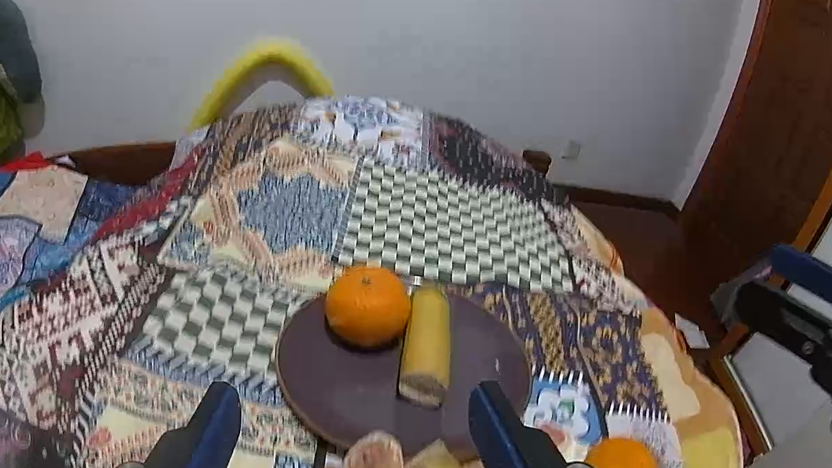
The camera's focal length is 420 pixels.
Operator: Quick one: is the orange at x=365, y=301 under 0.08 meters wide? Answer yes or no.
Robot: yes
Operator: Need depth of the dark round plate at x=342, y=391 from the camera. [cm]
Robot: 29.4 centimeters
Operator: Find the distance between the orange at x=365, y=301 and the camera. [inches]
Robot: 12.4 inches
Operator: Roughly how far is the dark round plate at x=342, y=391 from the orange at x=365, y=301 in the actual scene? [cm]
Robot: 6.9 centimeters
